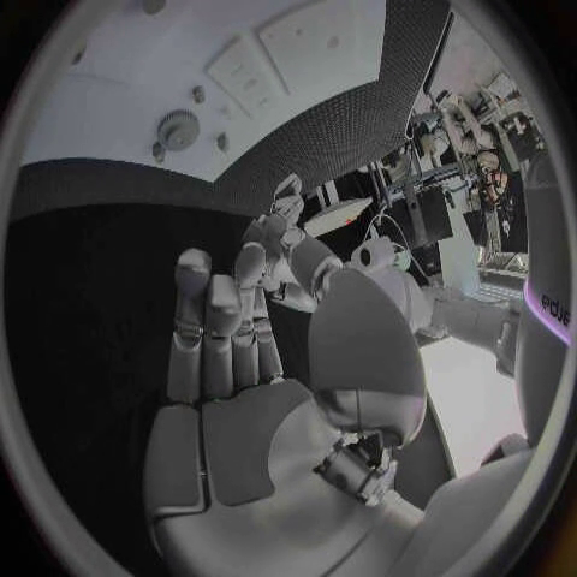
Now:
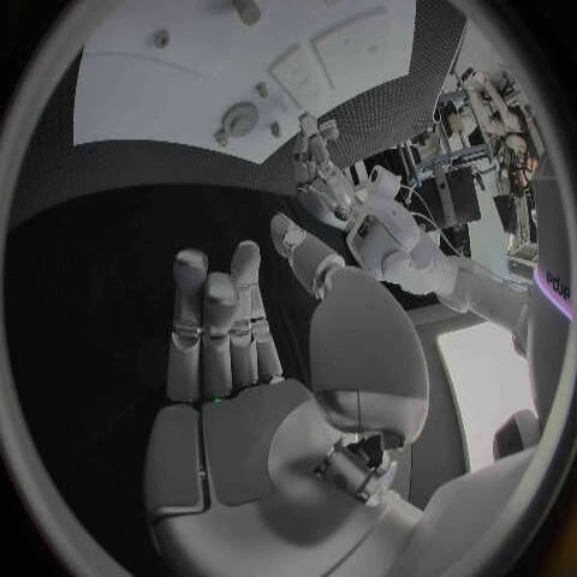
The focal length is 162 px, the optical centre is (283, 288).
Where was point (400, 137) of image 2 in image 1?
[371, 155]
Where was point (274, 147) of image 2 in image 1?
[226, 163]
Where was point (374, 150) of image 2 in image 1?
[343, 170]
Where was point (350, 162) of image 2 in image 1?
[318, 183]
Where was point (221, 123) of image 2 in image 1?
[156, 135]
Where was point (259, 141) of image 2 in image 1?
[205, 156]
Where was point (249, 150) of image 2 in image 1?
[197, 167]
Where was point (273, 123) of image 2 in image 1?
[219, 135]
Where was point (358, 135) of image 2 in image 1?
[324, 152]
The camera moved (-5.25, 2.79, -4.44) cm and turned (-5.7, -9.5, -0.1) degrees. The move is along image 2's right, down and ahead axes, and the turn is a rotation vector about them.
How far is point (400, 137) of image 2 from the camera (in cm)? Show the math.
In image 1: (371, 155)
Lens distortion: too large to triangulate
Depth ≈ 40.6 cm
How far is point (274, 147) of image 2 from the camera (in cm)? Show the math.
In image 1: (226, 163)
Lens distortion: too large to triangulate
Depth ≈ 33.2 cm
